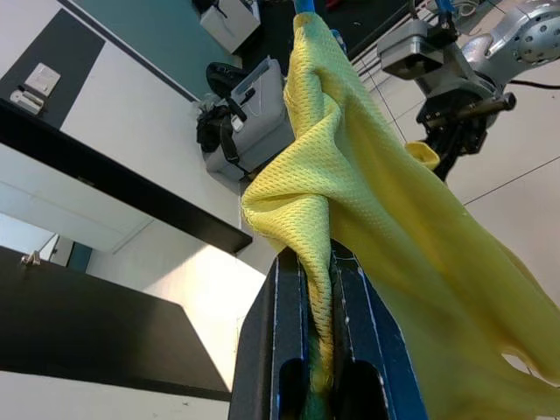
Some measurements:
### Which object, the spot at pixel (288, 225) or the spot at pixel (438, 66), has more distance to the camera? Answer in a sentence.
It's the spot at pixel (438, 66).

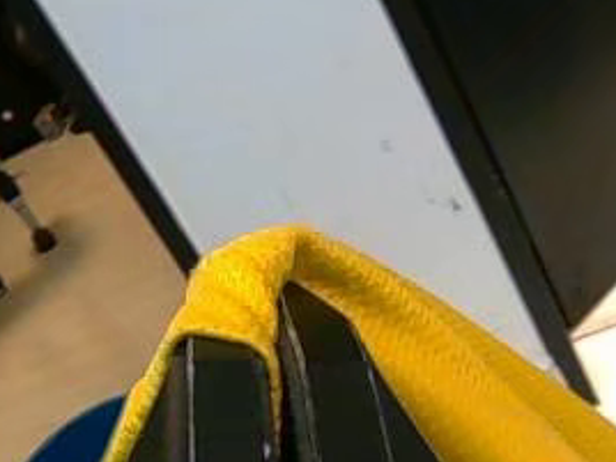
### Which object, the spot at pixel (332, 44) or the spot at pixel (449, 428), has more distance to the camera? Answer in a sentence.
It's the spot at pixel (332, 44).

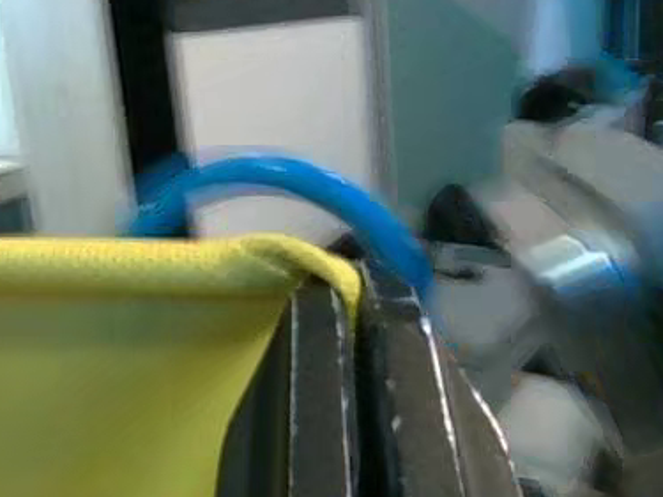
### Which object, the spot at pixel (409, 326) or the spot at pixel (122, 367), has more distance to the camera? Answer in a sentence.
It's the spot at pixel (122, 367).

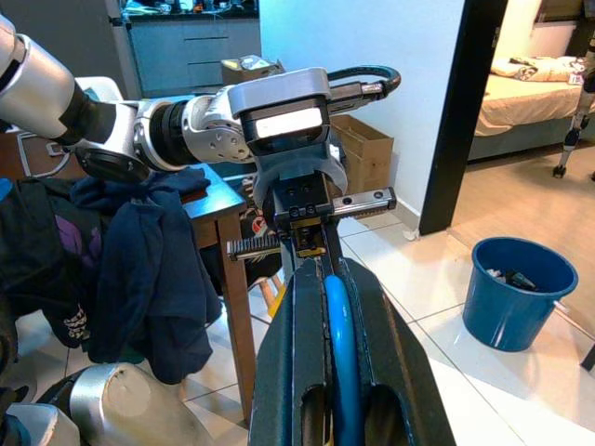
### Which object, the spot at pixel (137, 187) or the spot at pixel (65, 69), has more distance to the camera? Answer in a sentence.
It's the spot at pixel (137, 187).

